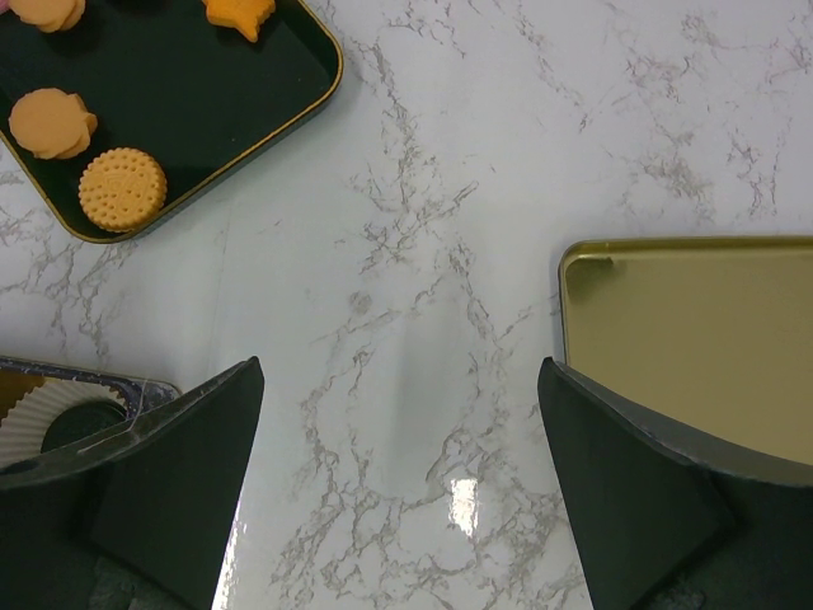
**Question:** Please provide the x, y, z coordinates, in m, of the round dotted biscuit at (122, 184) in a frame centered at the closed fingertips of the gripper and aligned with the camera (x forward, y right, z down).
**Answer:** (0.126, -0.155, -0.088)

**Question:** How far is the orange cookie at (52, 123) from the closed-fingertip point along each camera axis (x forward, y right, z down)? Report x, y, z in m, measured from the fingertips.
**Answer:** (0.127, -0.195, -0.123)

